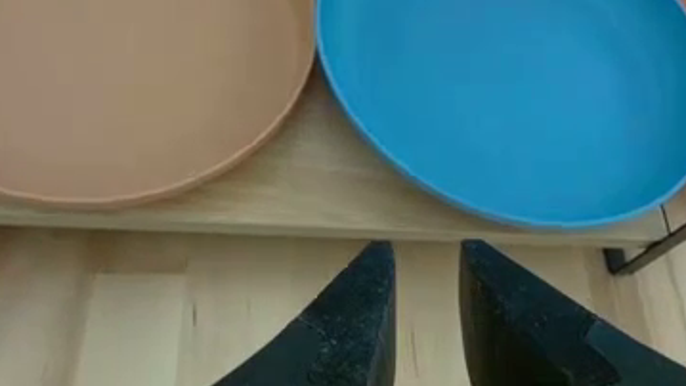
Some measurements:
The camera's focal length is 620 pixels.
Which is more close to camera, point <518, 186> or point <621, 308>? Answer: Point <518, 186>.
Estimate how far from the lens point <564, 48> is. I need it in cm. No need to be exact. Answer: 31 cm.
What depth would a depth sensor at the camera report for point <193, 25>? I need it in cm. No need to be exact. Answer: 30 cm.
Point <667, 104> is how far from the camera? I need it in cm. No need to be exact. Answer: 29 cm.
